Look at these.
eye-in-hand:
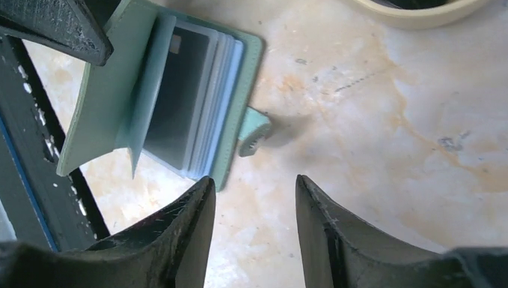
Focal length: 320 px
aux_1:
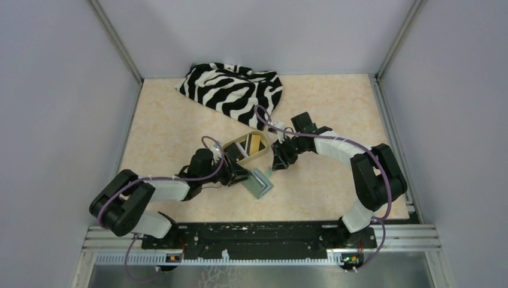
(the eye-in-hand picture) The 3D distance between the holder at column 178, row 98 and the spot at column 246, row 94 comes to 4 centimetres.
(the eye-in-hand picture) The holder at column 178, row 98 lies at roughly 21 centimetres from the camera.
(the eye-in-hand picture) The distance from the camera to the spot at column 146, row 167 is 25 centimetres.
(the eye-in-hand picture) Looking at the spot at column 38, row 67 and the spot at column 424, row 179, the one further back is the spot at column 38, row 67.
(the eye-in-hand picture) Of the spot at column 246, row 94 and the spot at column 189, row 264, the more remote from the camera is the spot at column 246, row 94.
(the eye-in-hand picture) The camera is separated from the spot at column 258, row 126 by 20 centimetres.
